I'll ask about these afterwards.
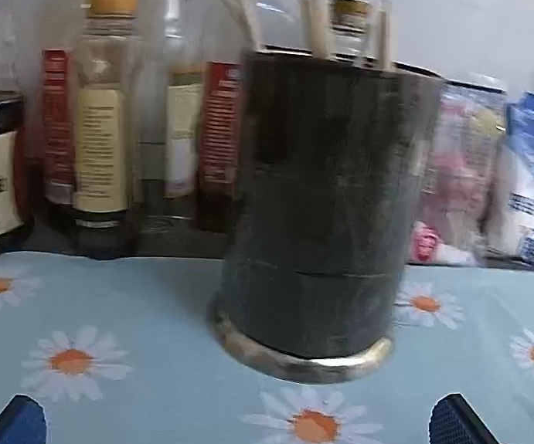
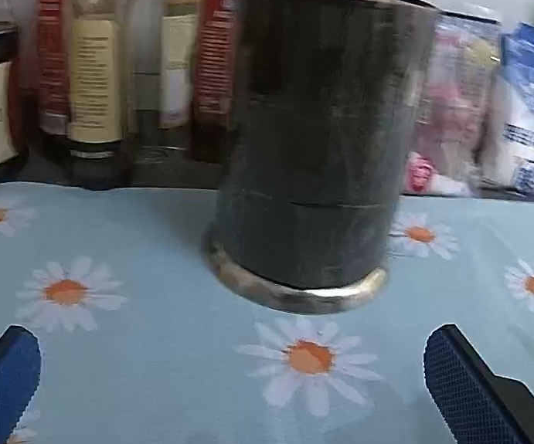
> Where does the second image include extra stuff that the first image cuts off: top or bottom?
bottom
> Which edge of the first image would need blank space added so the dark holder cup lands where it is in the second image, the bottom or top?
bottom
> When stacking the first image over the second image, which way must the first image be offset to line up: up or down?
up
